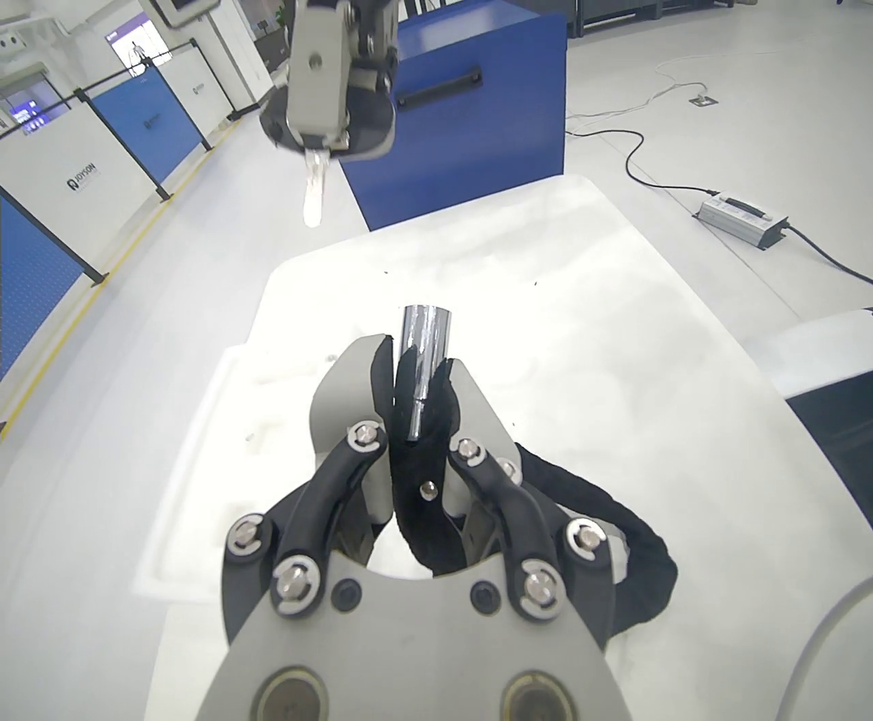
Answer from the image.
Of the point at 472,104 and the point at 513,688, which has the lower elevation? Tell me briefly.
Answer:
The point at 472,104 is lower.
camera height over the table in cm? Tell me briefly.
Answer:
It's 30cm up.
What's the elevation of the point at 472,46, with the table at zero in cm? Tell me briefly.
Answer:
Its height is 20cm.
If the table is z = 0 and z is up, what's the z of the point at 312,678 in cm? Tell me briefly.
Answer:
It's 24cm up.
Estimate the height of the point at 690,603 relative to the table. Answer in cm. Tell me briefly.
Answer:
Its height is 0cm.
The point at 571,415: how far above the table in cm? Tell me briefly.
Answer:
It's 0cm up.
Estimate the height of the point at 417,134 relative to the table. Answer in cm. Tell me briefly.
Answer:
Its height is 11cm.
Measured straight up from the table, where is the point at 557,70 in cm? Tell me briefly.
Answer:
Its height is 14cm.
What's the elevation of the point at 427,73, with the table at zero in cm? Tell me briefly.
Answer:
It's 19cm up.
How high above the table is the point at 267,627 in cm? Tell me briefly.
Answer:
It's 24cm up.
